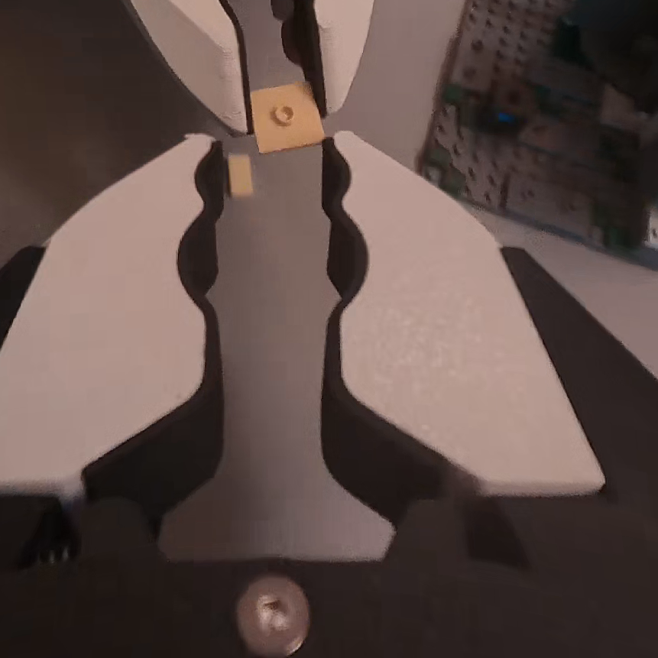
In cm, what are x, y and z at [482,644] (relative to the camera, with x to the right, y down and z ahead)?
(1.1, 2.3, 5.7)

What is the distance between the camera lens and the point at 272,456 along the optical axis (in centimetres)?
20.1

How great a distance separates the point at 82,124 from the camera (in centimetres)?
21.3

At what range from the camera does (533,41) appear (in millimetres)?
261

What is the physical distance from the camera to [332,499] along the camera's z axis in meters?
0.202

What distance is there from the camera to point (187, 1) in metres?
0.121

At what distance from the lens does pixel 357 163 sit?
0.111m

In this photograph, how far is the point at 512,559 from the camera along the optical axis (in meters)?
0.068

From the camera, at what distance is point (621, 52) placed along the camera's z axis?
0.260 metres

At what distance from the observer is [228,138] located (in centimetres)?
22.4

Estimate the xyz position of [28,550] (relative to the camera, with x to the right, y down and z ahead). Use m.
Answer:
(-0.029, 0.020, 0.062)
